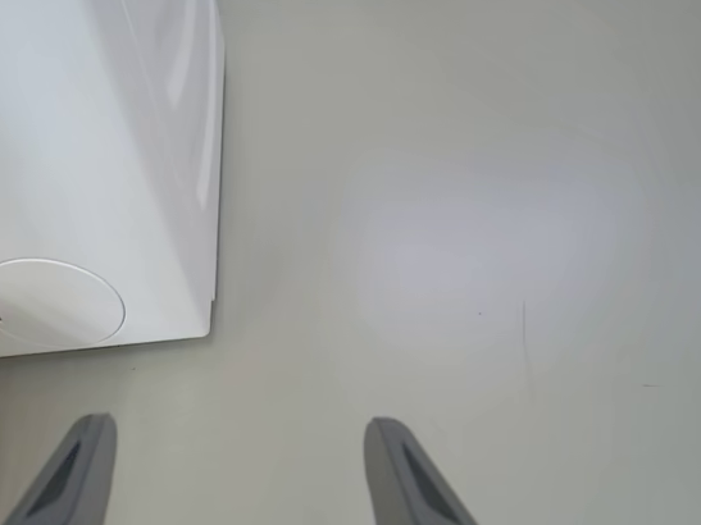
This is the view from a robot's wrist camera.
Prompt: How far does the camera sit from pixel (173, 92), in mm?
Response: 405 mm.

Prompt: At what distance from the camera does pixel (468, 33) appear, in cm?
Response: 72 cm.

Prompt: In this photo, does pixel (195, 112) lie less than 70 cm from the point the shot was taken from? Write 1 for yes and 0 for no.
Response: 1

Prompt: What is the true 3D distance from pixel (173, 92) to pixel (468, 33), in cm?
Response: 41 cm.

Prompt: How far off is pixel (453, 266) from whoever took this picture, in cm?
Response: 51 cm.

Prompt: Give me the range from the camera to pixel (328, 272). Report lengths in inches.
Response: 20 in.

